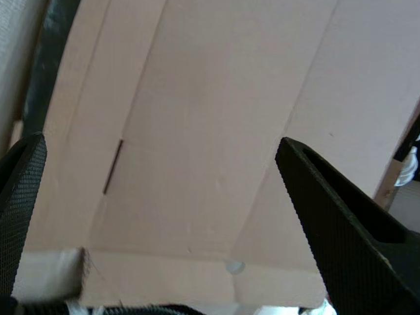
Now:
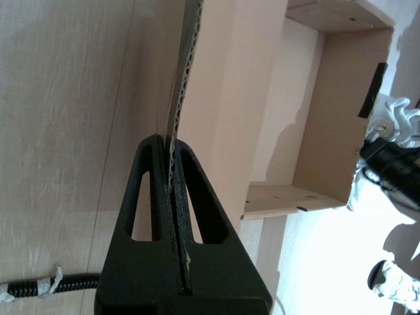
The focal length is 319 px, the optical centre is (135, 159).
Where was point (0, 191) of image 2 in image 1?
[8, 76]
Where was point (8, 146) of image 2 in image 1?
out of view
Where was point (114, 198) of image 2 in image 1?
hidden
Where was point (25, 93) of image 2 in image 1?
out of view
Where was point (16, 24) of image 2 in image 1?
out of view
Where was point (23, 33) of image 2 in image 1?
out of view
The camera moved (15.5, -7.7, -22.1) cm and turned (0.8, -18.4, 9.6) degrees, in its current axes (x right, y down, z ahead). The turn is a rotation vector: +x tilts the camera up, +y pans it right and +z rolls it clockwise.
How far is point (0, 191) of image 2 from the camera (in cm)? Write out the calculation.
In image 1: (8, 76)
Lens distortion: small
With the camera's turn undone = (8, 76) rotated by (-0.8, 18.4, -9.6) degrees = (106, 99)
Parallax in x = 106 - 0 = 106 px
Pixels from centre = 106 - 135 = -29 px
Depth = (focal length * move right - pixels from centre * move ahead) / parallax = (319 * 15.5 - (-29) * (-22.1)) / 106 = (4944.5 - 640.9) / 106 = 4303.6 / 106 = 40.6 cm
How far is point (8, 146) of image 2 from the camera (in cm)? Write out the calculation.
In image 1: out of view, so can't triangulate
Estimated depth ≈ 39.9 cm
